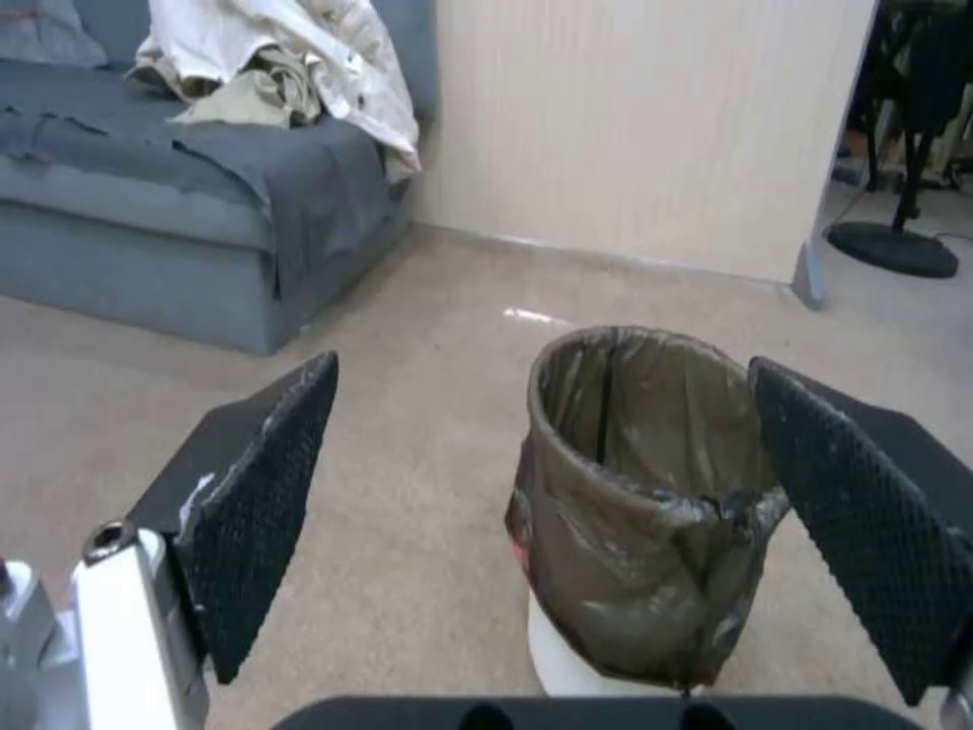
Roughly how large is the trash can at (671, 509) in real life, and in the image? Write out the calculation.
True span ≈ 23.6 cm
Opposite edges: (514, 482), (776, 528)
Apparent span = √((776 − 514)² + (528 − 482)²) = 266 px
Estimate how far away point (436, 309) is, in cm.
117.8
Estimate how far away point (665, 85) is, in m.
1.34
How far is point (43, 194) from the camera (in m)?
0.92
